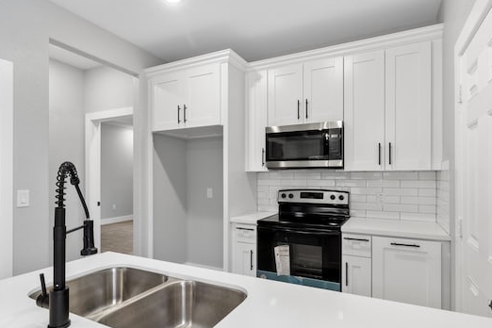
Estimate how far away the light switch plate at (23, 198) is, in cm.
206.6
